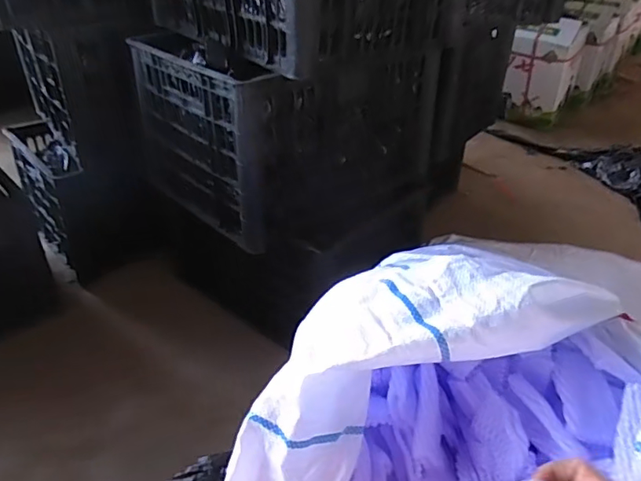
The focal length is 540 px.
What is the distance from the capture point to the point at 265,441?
477 mm

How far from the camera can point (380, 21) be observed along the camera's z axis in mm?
802

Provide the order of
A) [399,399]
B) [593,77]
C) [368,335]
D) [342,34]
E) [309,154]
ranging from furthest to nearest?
[593,77] → [309,154] → [342,34] → [399,399] → [368,335]

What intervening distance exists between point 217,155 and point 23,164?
0.74m

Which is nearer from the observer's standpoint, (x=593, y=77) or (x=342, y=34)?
(x=342, y=34)

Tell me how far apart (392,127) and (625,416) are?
719 millimetres

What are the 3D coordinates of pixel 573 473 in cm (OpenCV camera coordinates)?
(17.1, 15.7, 36.2)

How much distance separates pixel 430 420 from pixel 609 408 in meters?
0.17

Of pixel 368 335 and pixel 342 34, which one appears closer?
pixel 368 335

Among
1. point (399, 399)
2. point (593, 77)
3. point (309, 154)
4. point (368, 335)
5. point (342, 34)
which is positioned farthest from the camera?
point (593, 77)

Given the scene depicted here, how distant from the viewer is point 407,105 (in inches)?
41.32

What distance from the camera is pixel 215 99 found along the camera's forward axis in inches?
32.38

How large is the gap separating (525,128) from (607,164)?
0.46 metres

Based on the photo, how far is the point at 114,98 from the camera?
110.6 cm

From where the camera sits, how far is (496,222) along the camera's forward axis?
170.9 cm

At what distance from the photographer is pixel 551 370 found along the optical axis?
536 mm

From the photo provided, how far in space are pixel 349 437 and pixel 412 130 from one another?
2.438ft

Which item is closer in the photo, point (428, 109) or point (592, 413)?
point (592, 413)

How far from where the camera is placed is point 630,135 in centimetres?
218.2

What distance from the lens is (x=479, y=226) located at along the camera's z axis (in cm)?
165.9

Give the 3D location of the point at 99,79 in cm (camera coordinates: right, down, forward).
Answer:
(-44.7, -32.5, 108.7)

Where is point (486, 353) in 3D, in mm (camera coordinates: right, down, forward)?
(143, 97, 463)

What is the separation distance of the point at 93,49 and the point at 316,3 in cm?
56.9
